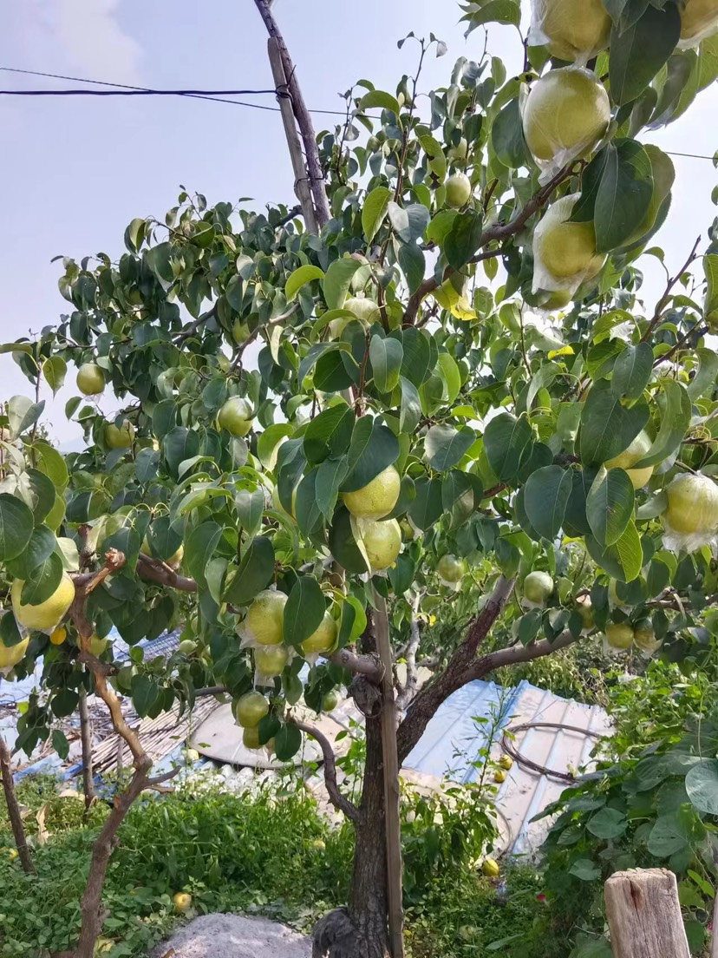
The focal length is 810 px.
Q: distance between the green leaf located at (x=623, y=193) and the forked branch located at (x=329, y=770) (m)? about 1.43 metres
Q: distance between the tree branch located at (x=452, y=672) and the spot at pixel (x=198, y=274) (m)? about 1.02 metres
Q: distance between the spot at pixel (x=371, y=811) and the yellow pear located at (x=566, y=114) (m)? about 1.51 metres
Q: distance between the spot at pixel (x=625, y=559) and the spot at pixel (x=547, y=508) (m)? about 0.11 metres
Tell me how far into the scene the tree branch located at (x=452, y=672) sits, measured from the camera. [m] about 1.82 metres
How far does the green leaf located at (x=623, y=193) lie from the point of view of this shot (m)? about 0.75 metres
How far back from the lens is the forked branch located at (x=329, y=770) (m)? about 1.81 metres
